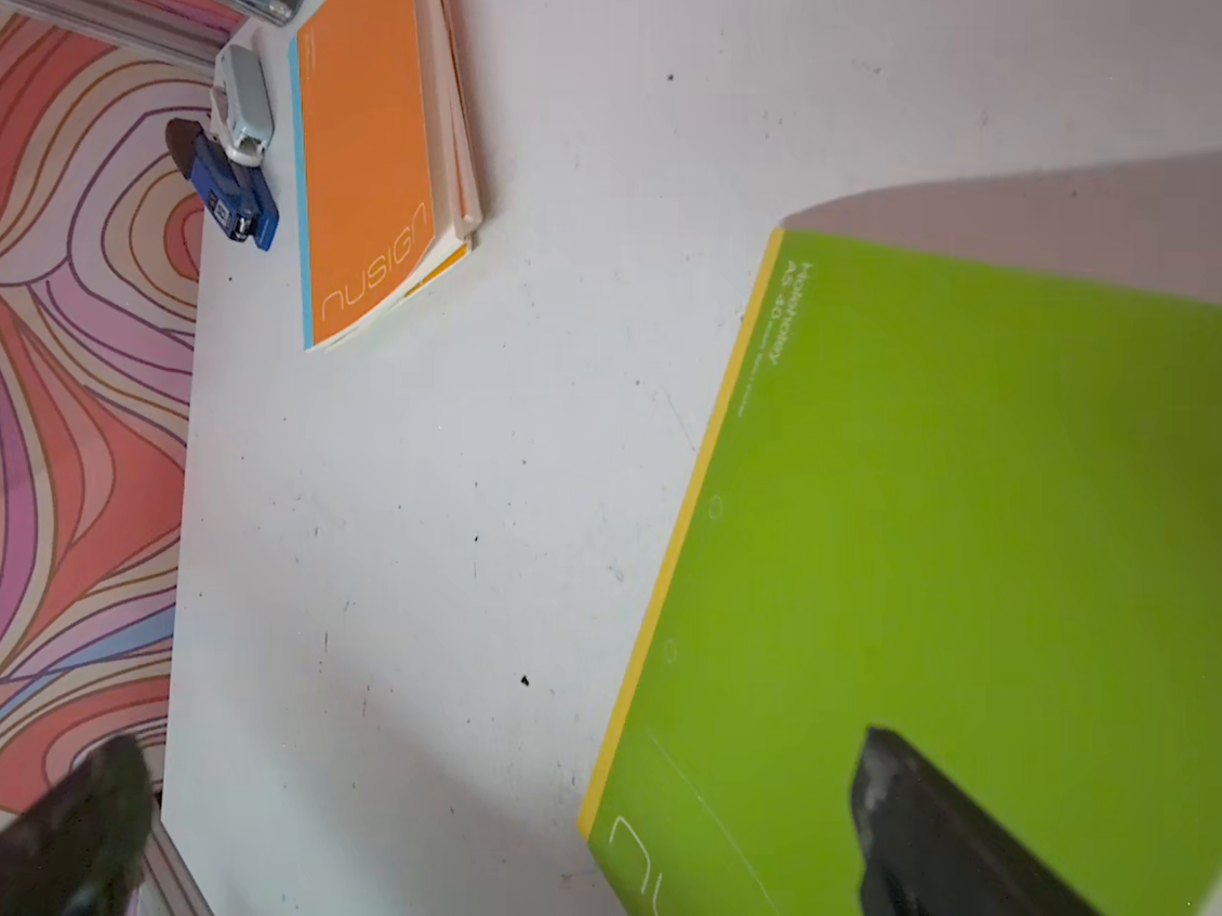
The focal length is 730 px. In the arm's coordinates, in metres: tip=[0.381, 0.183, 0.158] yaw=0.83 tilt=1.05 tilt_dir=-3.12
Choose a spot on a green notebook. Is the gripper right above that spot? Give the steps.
Green notebook: at (1049, 504)
Spot straight below the gripper: (938, 664)
Offset right in the picture ≈ 0.028 m
Offset up in the picture ≈ 0.036 m
Picture right, in the arm's axes = (cos(yaw), sin(yaw)) = (cos(0.83), sin(0.83)) = (0.675, 0.738)
Picture up, in the arm's axes = (-sin(yaw), cos(yaw)) = (-0.738, 0.675)
Move = offset right × picture right + offset up × picture up = 0.028 × (0.675, 0.738) + 0.036 × (-0.738, 0.675) = (-0.008, 0.045) m
Target = tip + move = (0.381, 0.183) + (-0.008, 0.045) = (0.373, 0.228) m
Distance to move = √((-0.008)² + 0.045²) = 0.046 m
Lined up (within 0.02 m)? 0.046 ≥ 0.02, so no
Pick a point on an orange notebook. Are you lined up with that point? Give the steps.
Orange notebook: at (385, 184)
Spot straight below the gripper: (938, 664)
Offset right in the picture ≈ -0.245 m
Offset up in the picture ≈ 0.199 m
Picture right, in the arm's axes = (cos(yaw), sin(yaw)) = (cos(0.83), sin(0.83)) = (0.675, 0.738)
Picture up, in the arm's axes = (-sin(yaw), cos(yaw)) = (-0.738, 0.675)
Move = offset right × picture right + offset up × picture up = -0.245 × (0.675, 0.738) + 0.199 × (-0.738, 0.675) = (-0.312, -0.046) m
Target = tip + move = (0.381, 0.183) + (-0.312, -0.046) = (0.069, 0.137) m
Distance to move = √((-0.312)² + (-0.046)²) = 0.315 m
Lined up (within 0.02 m)? 0.315 ≥ 0.02, so no
